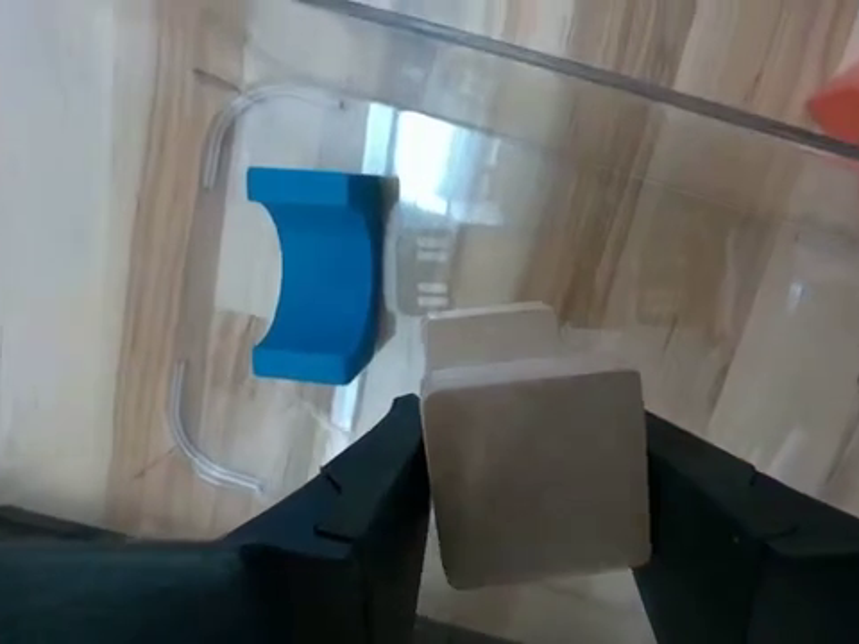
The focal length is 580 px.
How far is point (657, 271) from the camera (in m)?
0.187
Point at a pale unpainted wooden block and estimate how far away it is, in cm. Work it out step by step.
Location: (534, 432)
Edge pixels: (525, 361), (555, 576)
Size in the image = sqrt((555 - 525)^2 + (576 - 361)^2) = 217 px
Actual size ≈ 3.1 cm
Depth = focal length * actual size / size in the image = 580 * 3.1 / 217 = 8.3 cm
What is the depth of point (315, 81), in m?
0.185
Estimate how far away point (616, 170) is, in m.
0.182
